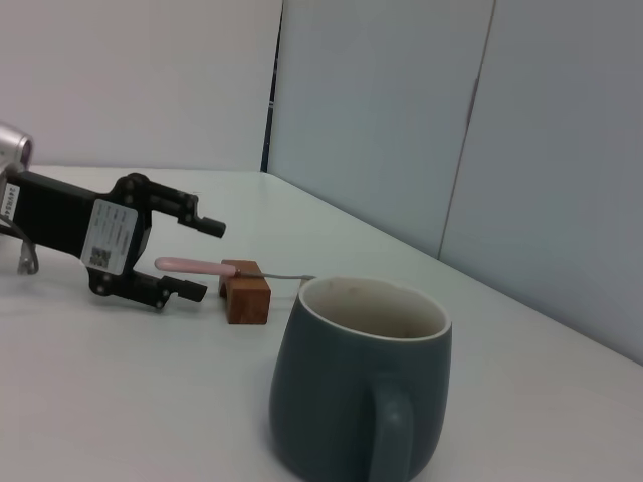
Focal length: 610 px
| measured depth of the pink handle at pixel (188, 265) | 46 centimetres. |
| measured distance the surface at (434, 147) to the surface at (363, 427) | 47 centimetres. |
| the surface at (363, 427) camera distance | 28 centimetres. |
| the surface at (265, 378) compared to the surface at (464, 148), nearer | The surface at (265, 378). |
| the surface at (447, 272) depth estimate | 65 centimetres. |
| nearest to cam (the surface at (136, 275)|the surface at (434, 147)) | The surface at (136, 275). |
